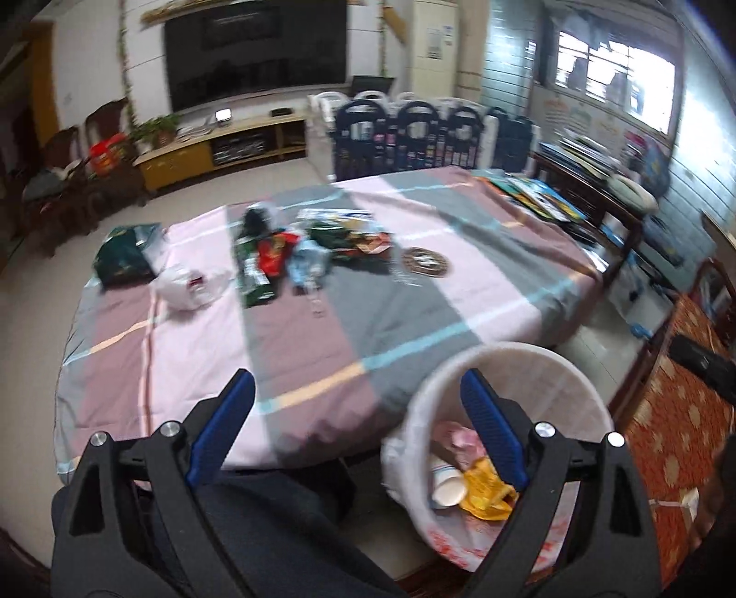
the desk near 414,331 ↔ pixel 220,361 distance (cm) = 24.2
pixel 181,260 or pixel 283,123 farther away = pixel 283,123
